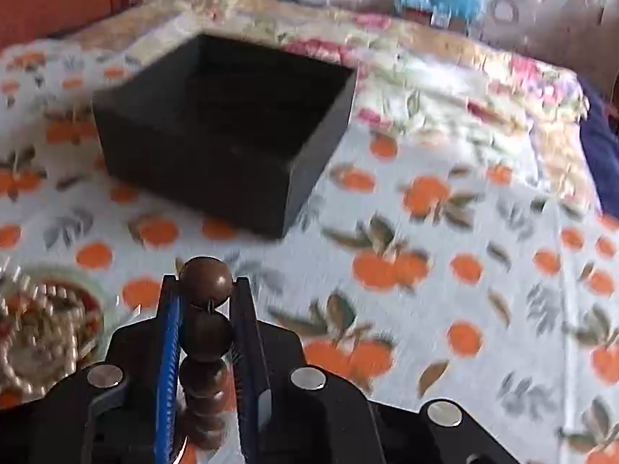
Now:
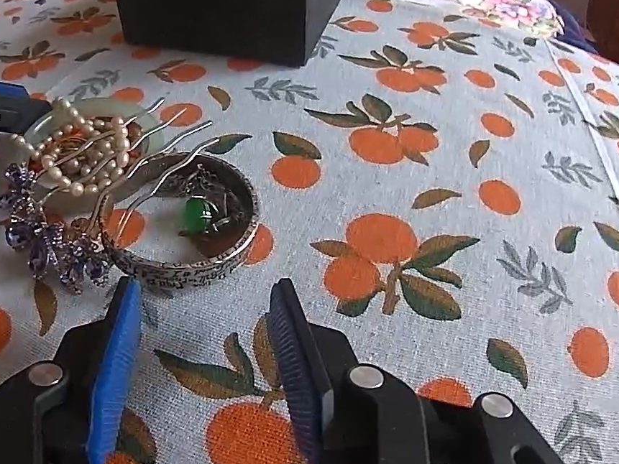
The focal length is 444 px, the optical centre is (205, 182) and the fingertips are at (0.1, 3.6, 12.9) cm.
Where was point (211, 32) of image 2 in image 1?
[189, 192]
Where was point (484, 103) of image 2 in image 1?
[460, 306]
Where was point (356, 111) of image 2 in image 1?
[317, 317]
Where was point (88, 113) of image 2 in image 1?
[52, 279]
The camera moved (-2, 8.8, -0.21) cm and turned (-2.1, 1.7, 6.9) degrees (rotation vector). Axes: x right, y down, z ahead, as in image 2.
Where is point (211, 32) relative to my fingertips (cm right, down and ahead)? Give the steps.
In image 1: (189, 192)
Lens distortion: small
Without the rotation = (189, 192) rotated by (2.1, -1.7, -6.9) degrees = (176, 178)
Parallax in y = 178 - 32 = 146 px
Pixels from centre = 178 - 182 = -4 px
Depth = (focal length * move down - pixels from centre * move ahead) / parallax = (444 * 8.8 - (-4) * (-0.21)) / 146 = (3907.2 - 0.84) / 146 = 3906.36 / 146 = 26.8 cm
Right of the camera ≈ 0.3 cm
Down from the camera ≈ -9.5 cm
From the fingertips = (right, down, depth) - fingertips = (0.3, -9.5, 26.8) - (0.1, 3.6, 12.9) = (0.2, -13.1, 13.9) cm
Between the fingers? no
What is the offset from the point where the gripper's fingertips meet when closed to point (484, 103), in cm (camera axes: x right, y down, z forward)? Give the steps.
In image 1: (460, 306)
Lens distortion: too large to triangulate
Depth ≈ 21.4 cm
Right of the camera ≈ 15.9 cm
Down from the camera ≈ -4.6 cm
From the fingertips = (right, down, depth) - fingertips = (15.9, -4.6, 21.4) - (0.1, 3.6, 12.9) = (15.8, -8.2, 8.5) cm
Between the fingers? no
